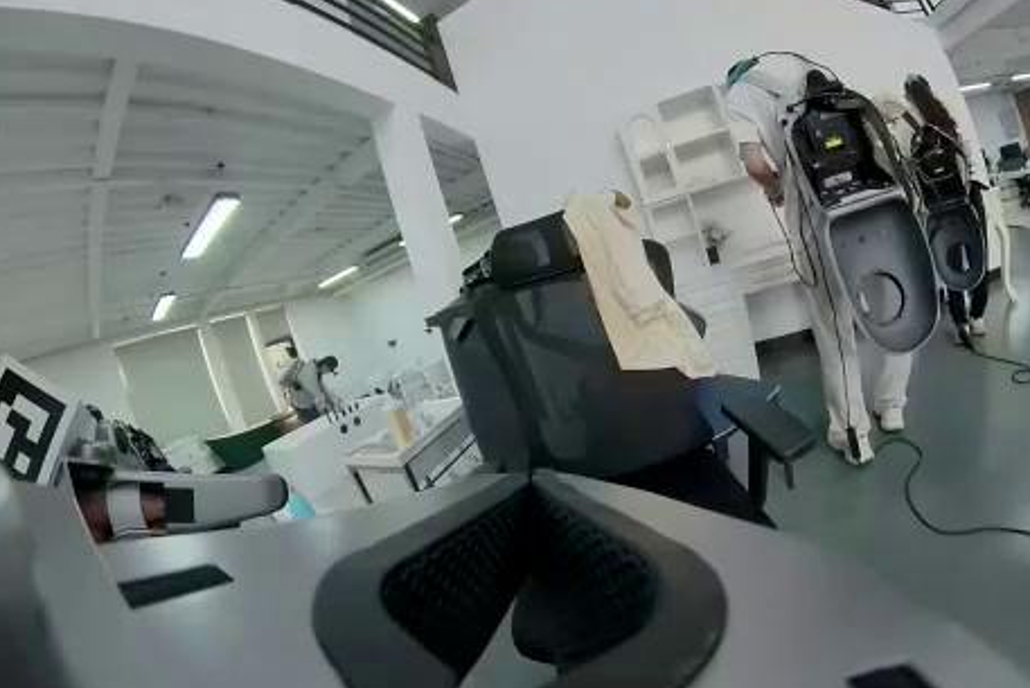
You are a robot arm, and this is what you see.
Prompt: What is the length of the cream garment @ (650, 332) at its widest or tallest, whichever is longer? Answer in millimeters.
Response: 467

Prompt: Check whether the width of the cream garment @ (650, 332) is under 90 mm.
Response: nope

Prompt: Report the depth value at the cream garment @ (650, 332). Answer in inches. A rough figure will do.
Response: 30

